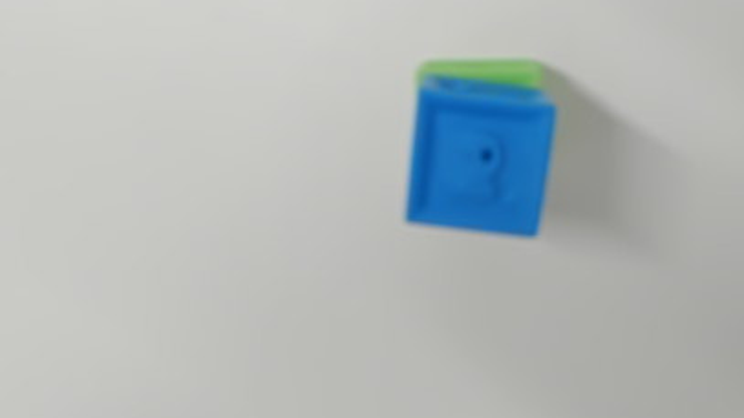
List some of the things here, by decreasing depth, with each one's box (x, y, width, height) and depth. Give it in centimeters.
green block: [417, 60, 128, 29], 40.0 cm
blue block: [408, 77, 148, 158], 35.9 cm

